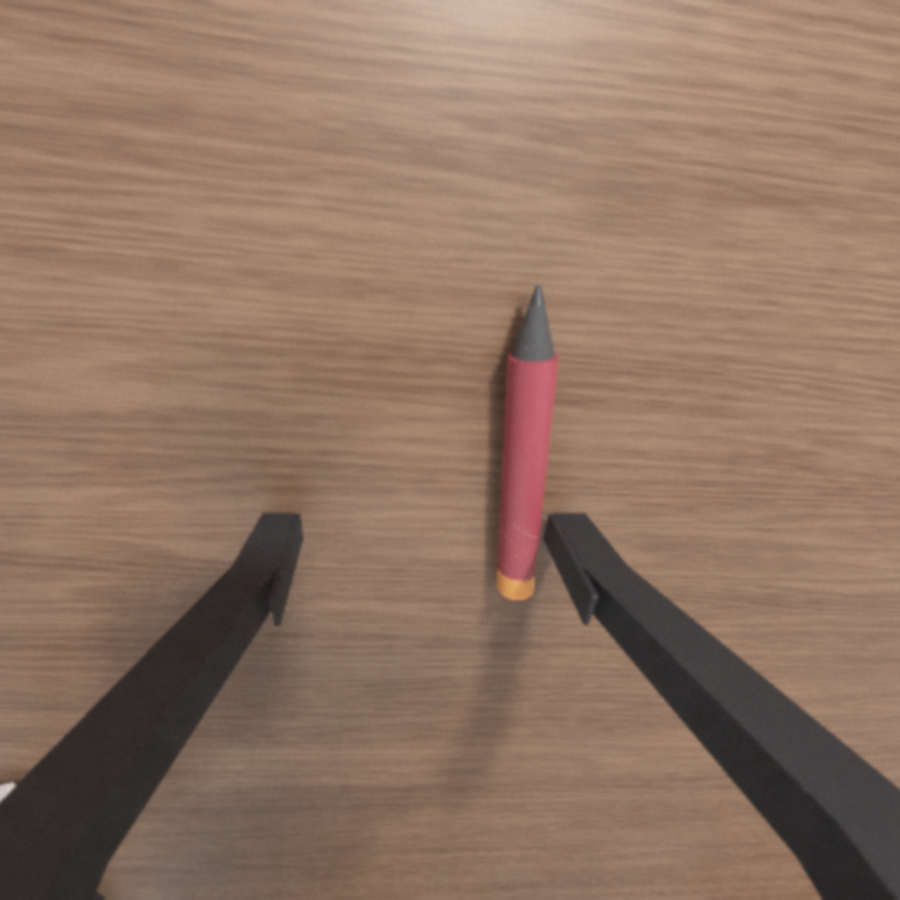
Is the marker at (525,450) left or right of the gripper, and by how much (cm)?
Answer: Estimate: 2.4 cm to the right.
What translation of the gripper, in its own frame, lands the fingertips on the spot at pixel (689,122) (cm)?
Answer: Approximately 5.1 cm to the right, 9.5 cm up and 0.8 cm forward.
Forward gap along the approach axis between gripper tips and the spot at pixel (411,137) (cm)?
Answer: 0.6 cm along the approach axis.
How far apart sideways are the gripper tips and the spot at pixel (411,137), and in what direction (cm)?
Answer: Just about 0.5 cm to the left.
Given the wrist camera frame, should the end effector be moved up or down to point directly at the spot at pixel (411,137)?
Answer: The answer is up.
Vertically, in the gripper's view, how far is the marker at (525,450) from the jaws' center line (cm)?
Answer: That's 2.7 cm up, gripper frame.
